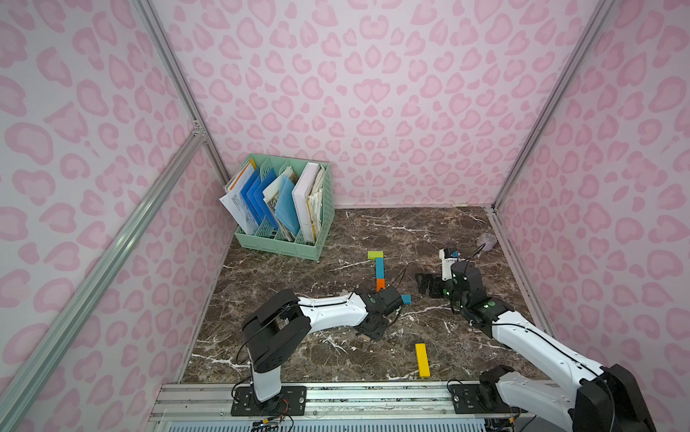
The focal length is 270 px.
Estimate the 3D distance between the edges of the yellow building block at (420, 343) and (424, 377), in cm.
9.3
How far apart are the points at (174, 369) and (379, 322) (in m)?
0.66
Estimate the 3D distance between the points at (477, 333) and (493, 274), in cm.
25.3
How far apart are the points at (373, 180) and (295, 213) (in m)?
0.38
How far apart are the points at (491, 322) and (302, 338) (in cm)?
40.1
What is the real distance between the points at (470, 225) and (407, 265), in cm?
36.2
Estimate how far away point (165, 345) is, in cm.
80.1
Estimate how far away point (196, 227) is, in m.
0.96
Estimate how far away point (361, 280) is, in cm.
99.8
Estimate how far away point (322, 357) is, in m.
0.83
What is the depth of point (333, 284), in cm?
99.0
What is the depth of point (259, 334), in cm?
43.6
